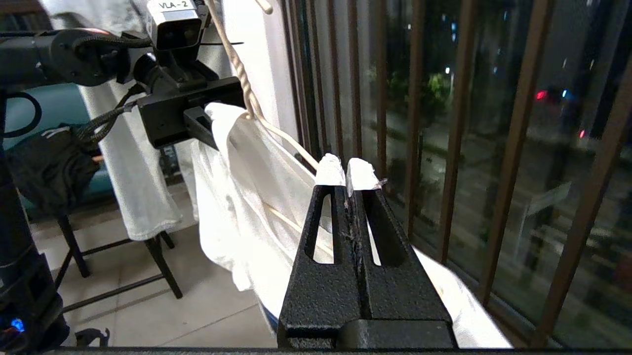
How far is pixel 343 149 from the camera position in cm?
112.1

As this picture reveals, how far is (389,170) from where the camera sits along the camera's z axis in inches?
36.28

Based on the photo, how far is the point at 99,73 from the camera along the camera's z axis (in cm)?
34.7

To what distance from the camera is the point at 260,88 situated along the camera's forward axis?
4.402ft

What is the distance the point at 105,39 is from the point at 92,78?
0.149 ft

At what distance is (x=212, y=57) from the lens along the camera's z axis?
853 millimetres

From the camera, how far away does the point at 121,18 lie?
2.194 ft

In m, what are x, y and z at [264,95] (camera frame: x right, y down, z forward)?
(-0.237, -0.365, 1.358)

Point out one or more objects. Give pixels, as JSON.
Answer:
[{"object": "hanger", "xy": [277, 133]}]

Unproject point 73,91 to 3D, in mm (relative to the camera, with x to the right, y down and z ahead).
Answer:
(-838, -302, 1063)

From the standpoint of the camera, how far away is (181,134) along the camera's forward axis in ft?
1.071

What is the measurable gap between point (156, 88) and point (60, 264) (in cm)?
144.1

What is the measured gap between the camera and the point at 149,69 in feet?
1.125
